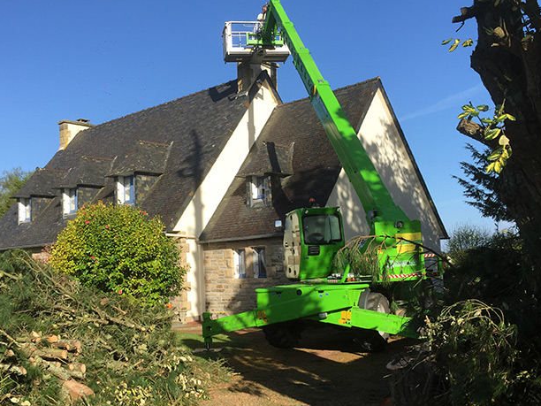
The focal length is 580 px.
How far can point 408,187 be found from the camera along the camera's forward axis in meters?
20.7

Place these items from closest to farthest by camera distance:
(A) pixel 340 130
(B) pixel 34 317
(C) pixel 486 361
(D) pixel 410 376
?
(C) pixel 486 361 → (D) pixel 410 376 → (B) pixel 34 317 → (A) pixel 340 130

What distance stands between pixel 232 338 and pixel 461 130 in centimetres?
1104

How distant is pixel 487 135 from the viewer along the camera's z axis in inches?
153

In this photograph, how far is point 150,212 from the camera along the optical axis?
20.1 metres

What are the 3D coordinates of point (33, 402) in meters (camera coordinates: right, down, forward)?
(-2.68, 2.24, 6.43)

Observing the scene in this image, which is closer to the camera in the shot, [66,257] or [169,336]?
[169,336]

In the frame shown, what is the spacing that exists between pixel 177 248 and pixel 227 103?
7969mm

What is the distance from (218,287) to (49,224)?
8.94 metres

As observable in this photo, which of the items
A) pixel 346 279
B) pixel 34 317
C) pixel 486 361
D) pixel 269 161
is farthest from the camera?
pixel 269 161

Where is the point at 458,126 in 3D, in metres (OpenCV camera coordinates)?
(1.69, -0.68, 5.35)

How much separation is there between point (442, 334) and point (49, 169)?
25.4 m

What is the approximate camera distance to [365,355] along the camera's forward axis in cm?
1210

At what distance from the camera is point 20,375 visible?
650 cm

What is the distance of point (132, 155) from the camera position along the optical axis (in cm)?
2241

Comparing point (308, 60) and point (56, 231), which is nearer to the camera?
point (308, 60)

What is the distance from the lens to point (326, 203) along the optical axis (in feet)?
55.5

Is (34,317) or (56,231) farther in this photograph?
(56,231)

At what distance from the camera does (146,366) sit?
27.5 feet

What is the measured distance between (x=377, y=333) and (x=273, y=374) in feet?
7.13

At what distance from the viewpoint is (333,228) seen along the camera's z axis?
12204mm

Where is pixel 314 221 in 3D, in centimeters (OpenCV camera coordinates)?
(90, 38, 1210)

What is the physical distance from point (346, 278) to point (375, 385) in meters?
1.75
